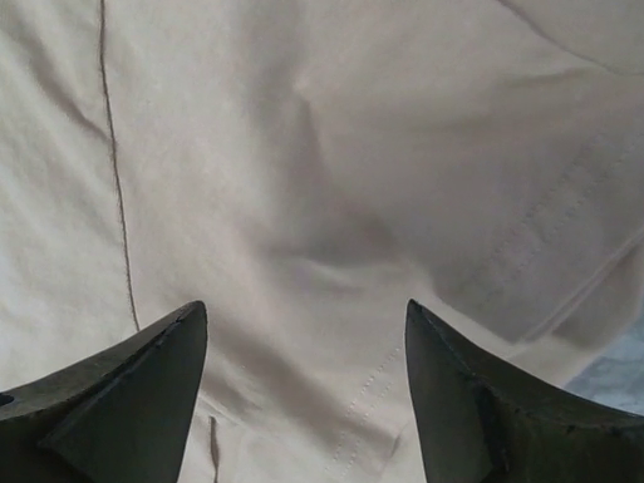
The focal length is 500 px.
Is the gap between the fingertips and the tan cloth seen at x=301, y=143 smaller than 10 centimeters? Yep
